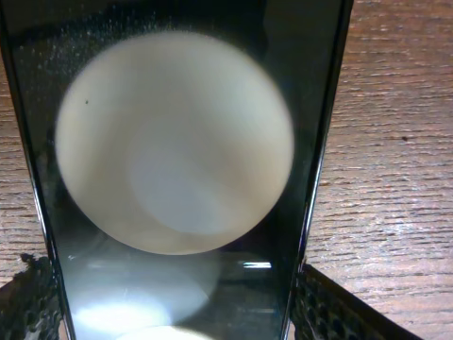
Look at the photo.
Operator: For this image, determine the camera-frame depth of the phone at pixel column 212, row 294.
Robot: About 0.093 meters
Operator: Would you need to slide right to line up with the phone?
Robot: Yes
